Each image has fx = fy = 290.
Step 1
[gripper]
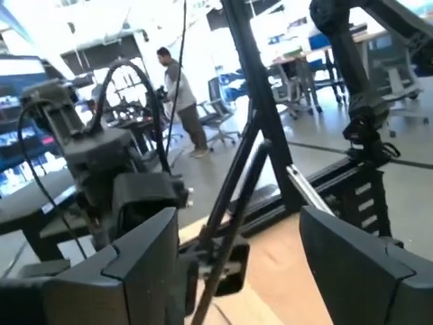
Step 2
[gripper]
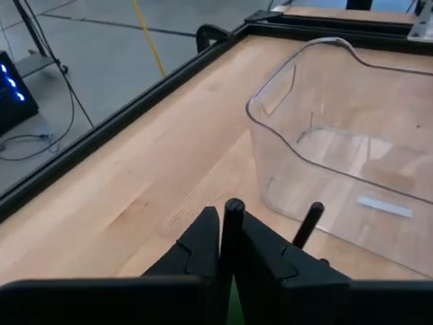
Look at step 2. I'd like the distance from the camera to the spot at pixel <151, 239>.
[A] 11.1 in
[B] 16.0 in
[A] 11.1 in
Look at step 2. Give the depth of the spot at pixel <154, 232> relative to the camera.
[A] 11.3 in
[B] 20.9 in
[A] 11.3 in
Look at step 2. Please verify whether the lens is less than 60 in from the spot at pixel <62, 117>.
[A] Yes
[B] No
[B] No
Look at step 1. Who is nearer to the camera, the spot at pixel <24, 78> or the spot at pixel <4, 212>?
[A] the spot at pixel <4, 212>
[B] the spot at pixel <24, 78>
[A] the spot at pixel <4, 212>
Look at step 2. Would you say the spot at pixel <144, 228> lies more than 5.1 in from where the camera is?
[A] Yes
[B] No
[A] Yes
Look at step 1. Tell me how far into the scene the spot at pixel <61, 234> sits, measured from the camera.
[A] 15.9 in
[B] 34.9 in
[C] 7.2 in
[B] 34.9 in
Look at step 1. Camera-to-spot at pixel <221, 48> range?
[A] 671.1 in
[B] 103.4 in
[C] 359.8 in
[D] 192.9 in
[D] 192.9 in
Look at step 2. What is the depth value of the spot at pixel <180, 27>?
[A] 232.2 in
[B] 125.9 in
[B] 125.9 in
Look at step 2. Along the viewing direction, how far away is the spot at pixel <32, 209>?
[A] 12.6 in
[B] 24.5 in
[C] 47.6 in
[A] 12.6 in
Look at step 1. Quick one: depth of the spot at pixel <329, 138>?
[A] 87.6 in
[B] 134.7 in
[B] 134.7 in
